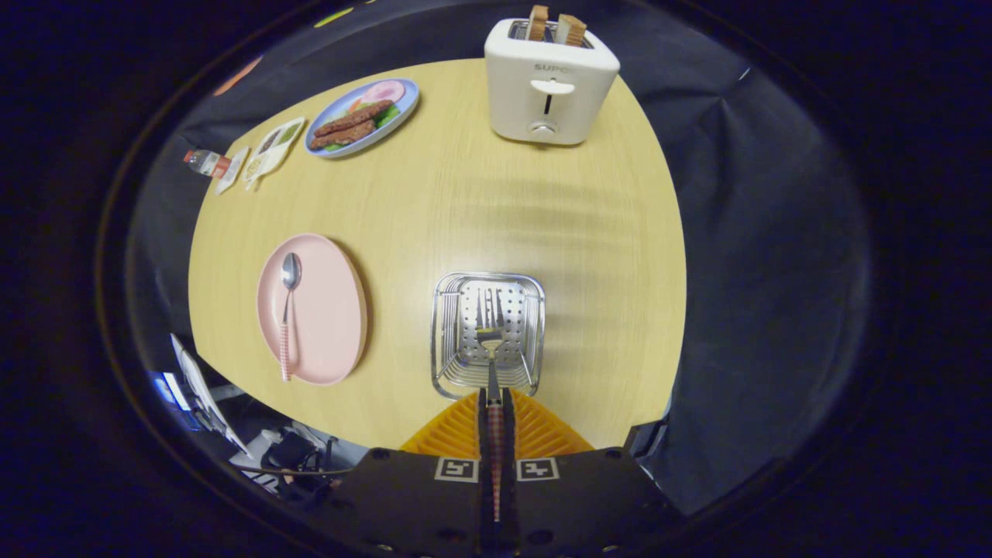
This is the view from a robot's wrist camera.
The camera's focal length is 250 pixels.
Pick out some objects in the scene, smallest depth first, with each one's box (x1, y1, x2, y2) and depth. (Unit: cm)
brown sausage: [310, 119, 375, 150], 23.5 cm
metal wire basket: [431, 272, 545, 400], 25.1 cm
pink plate: [257, 233, 367, 385], 26.0 cm

